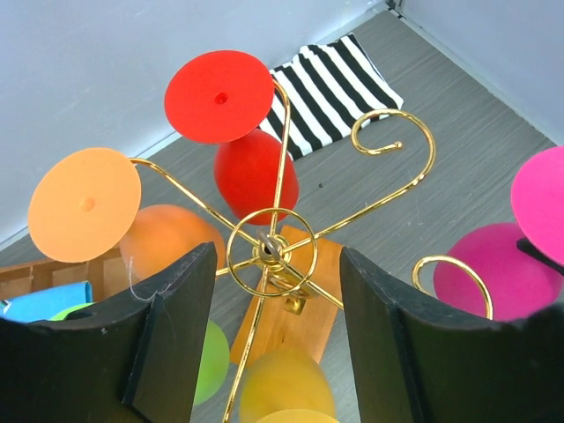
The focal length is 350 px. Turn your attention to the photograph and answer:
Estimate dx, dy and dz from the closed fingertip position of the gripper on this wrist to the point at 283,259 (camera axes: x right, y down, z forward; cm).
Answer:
(0.3, 1.2, 6.5)

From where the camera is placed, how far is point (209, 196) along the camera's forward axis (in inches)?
22.96

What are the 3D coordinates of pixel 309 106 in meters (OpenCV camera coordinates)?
(0.050, -0.194, 0.626)

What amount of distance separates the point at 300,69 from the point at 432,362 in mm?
667

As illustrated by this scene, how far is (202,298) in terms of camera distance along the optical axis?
123 millimetres

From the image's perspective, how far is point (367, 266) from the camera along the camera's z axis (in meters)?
0.115

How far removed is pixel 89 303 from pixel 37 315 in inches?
2.56

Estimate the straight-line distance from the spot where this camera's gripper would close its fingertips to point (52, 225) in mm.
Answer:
149

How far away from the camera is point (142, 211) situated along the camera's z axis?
28.5cm

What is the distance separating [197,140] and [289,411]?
16.3 centimetres

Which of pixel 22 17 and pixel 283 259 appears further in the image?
pixel 22 17

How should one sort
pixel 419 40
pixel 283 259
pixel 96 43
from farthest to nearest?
pixel 419 40, pixel 96 43, pixel 283 259

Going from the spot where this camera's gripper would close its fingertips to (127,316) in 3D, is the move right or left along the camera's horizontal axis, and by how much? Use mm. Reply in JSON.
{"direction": "left", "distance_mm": 29}

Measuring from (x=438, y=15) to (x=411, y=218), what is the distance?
0.435 m

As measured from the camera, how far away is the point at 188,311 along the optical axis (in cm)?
10.5

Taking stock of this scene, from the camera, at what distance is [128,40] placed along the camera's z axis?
465 millimetres

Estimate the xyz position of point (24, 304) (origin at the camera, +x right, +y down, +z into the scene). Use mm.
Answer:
(-338, 120, 446)

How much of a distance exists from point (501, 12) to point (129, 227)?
68.8 cm

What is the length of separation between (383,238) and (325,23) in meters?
0.444

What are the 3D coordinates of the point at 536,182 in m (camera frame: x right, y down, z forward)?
(0.134, -0.016, 0.179)

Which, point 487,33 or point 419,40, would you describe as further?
point 419,40

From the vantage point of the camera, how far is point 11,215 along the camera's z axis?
0.560 m

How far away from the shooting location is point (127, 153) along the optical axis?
0.612 meters

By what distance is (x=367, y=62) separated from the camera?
2.122 feet

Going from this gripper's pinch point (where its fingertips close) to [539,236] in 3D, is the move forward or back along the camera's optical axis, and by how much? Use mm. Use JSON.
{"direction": "forward", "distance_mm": 20}

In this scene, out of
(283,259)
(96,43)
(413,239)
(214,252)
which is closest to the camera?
(214,252)
